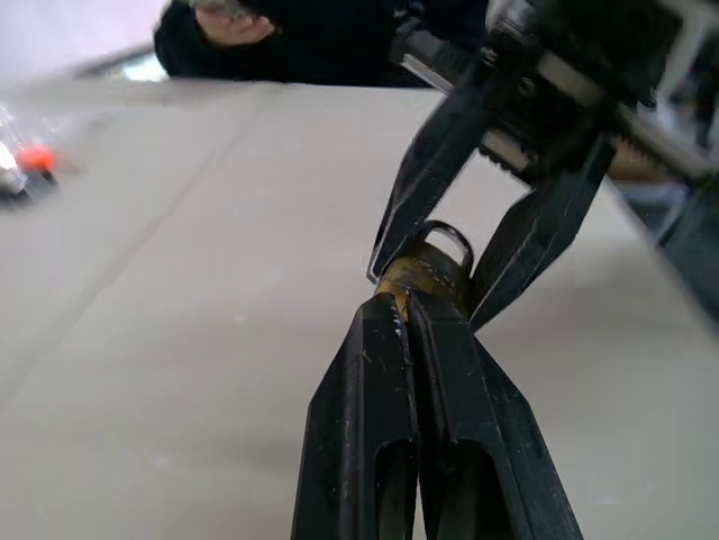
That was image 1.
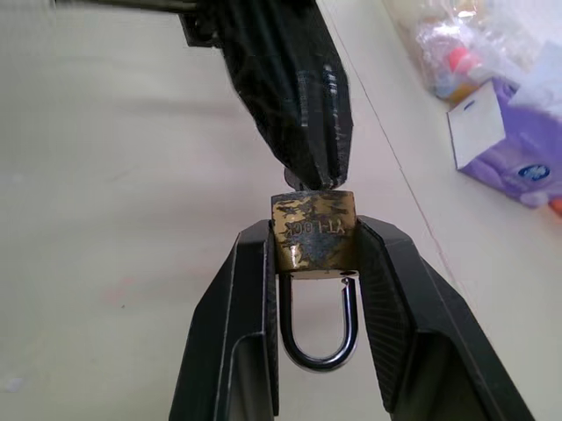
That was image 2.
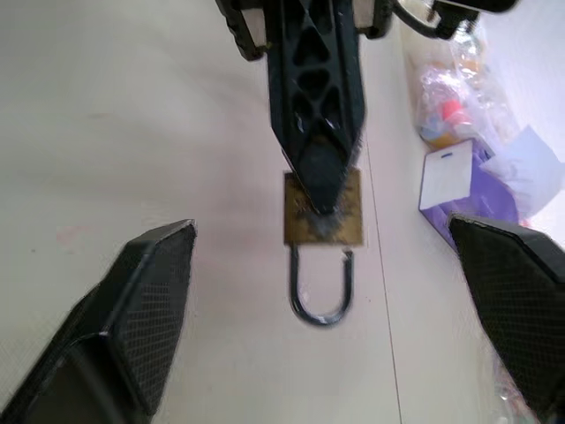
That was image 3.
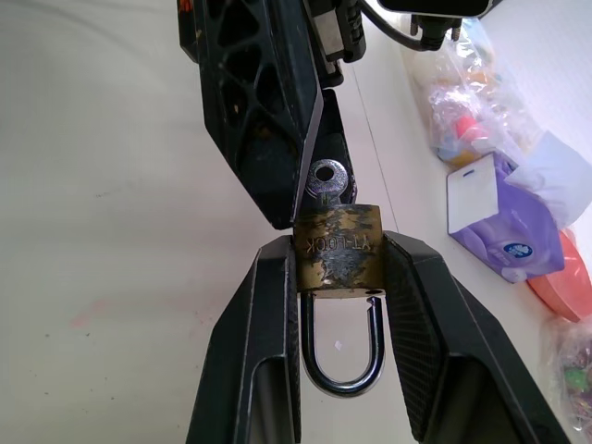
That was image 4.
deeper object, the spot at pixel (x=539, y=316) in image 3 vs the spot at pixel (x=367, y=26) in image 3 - the spot at pixel (x=367, y=26) in image 3
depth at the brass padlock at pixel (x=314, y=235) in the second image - 9.2 cm
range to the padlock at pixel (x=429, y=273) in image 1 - 11.3 cm
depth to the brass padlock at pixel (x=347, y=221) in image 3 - 10.8 cm
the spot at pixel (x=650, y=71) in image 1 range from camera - 11.4 cm
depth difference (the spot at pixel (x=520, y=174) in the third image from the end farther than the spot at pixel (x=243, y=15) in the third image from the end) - 21.0 cm
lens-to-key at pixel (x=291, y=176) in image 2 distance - 10.8 cm
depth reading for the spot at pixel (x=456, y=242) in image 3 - 9.7 cm
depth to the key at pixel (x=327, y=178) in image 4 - 10.4 cm
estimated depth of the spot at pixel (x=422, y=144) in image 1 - 12.1 cm
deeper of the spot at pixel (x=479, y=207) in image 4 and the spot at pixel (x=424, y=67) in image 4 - the spot at pixel (x=424, y=67) in image 4
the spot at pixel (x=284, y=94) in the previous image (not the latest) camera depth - 10.2 cm
